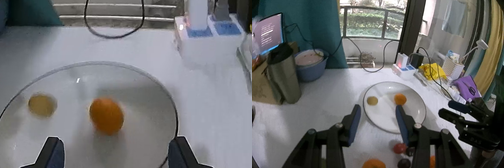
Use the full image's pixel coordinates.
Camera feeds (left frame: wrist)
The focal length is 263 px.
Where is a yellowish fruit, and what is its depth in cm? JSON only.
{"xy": [42, 105], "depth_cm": 26.7}
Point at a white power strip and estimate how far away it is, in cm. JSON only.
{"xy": [208, 43], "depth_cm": 32.9}
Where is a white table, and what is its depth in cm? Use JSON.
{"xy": [227, 137], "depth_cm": 23.3}
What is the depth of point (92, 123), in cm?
26.6
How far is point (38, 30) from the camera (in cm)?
44.9
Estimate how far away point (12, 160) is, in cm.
22.5
